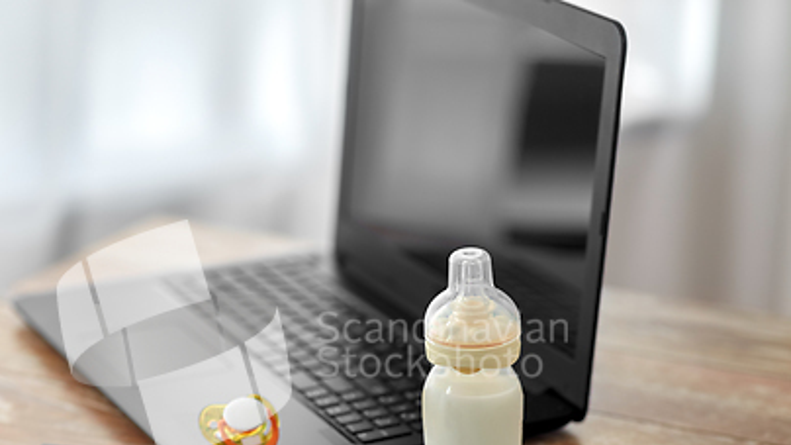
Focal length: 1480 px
Checking the laptop keyboard located at 329,353 against the bottle cap located at 472,318, the one with less depth is the bottle cap.
The span of the bottle cap located at 472,318 from edge to edge is 53 mm.
